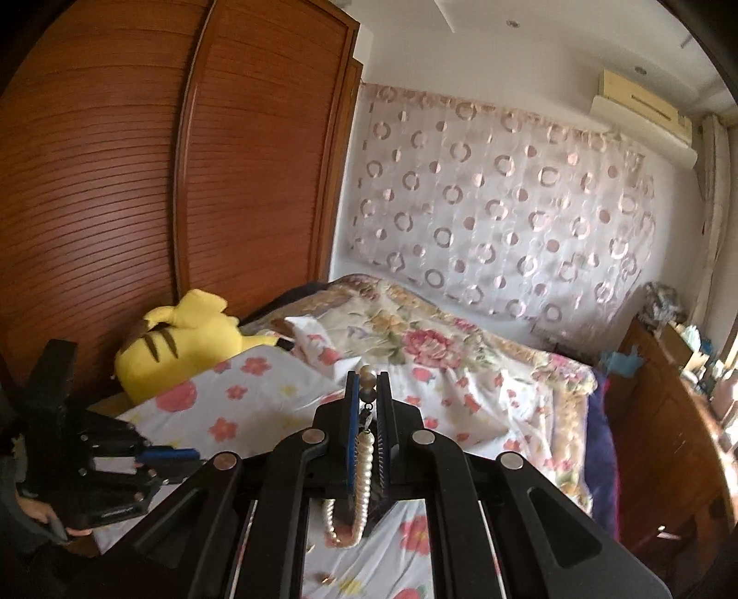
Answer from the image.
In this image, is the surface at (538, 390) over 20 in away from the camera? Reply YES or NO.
YES.

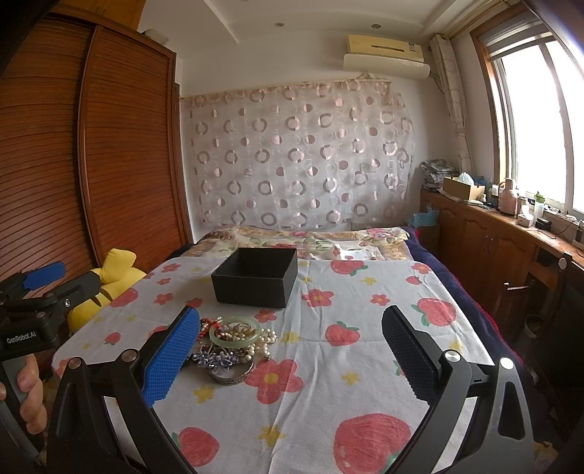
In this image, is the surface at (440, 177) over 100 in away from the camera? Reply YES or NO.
NO.

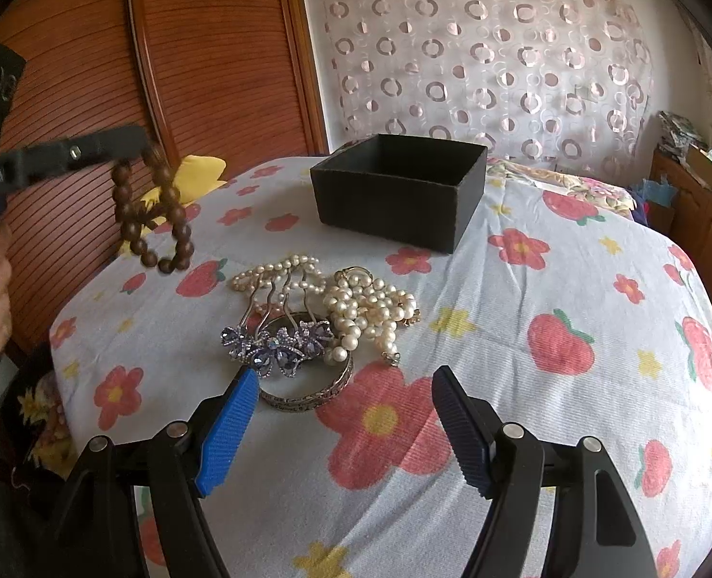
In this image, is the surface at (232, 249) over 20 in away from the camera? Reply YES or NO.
NO.

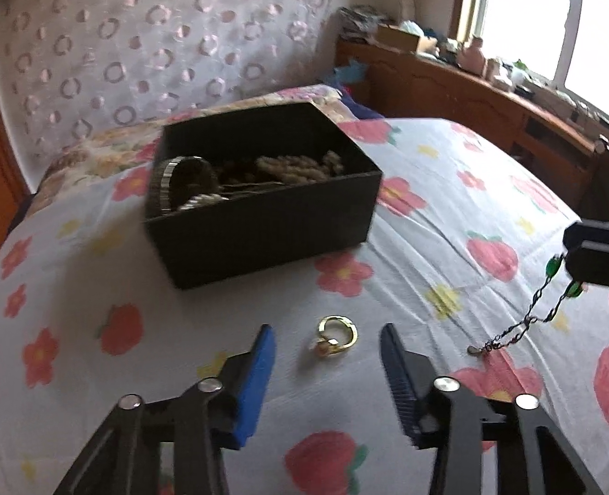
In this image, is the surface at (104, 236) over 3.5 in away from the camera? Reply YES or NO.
YES.

